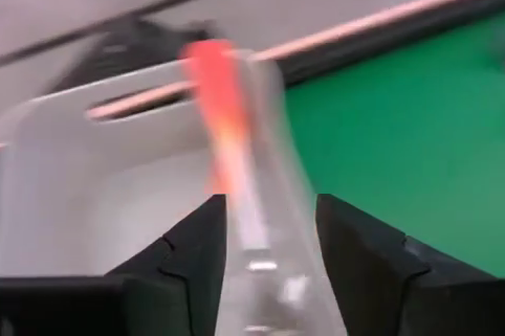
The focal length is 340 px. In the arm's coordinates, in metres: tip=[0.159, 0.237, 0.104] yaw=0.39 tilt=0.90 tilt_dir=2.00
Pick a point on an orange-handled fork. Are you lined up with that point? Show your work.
Orange-handled fork: pixel (221, 116)
Where the gripper would land, going straight down: (269, 277)
Offset right in the picture ≈ -0.023 m
Offset up in the picture ≈ 0.068 m
Picture right, in the arm's axes = (cos(yaw), sin(yaw)) = (cos(0.39), sin(0.39)) = (0.925, 0.380)
Picture up, in the arm's axes = (-sin(yaw), cos(yaw)) = (-0.380, 0.925)
Move = offset right × picture right + offset up × picture up = -0.023 × (0.925, 0.380) + 0.068 × (-0.380, 0.925) = (-0.047, 0.054) m
Goal = tip + move = (0.159, 0.237) + (-0.047, 0.054) = (0.112, 0.291) m
Distance to move = √((-0.047)² + 0.054²) = 0.072 m
Lined up (within 0.02 m)? 0.072 ≥ 0.02, so no
